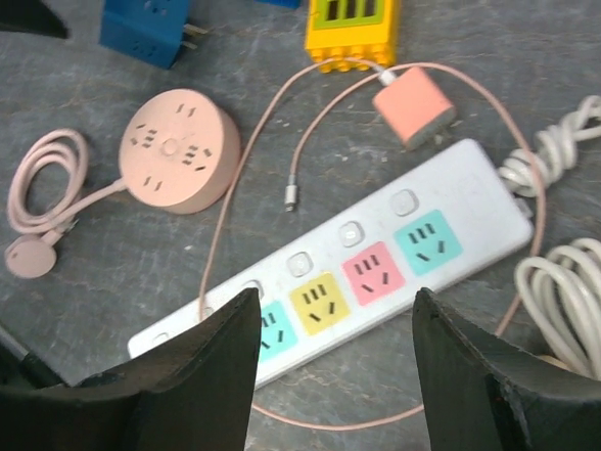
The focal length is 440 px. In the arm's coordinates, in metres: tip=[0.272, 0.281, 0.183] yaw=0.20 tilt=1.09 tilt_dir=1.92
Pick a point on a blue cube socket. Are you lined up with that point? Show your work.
Blue cube socket: at (143, 23)
Spot straight below the gripper: (400, 312)
Gap right in the image ≈ -0.197 m
Gap up in the image ≈ 0.232 m
Image right, in the arm's axes = (cos(yaw), sin(yaw)) = (cos(0.20), sin(0.20)) = (0.980, 0.199)
Image up, in the arm's axes = (-sin(yaw), cos(yaw)) = (-0.199, 0.980)
Move = gap right × image right + gap up × image up = -0.197 × (0.980, 0.199) + 0.232 × (-0.199, 0.980) = (-0.239, 0.188) m
Goal = tip + move = (0.272, 0.281) + (-0.239, 0.188) = (0.033, 0.469) m
Length of the move = √((-0.239)² + 0.188²) = 0.304 m
Lined up (within 0.02 m)? 0.304 ≥ 0.02, so no
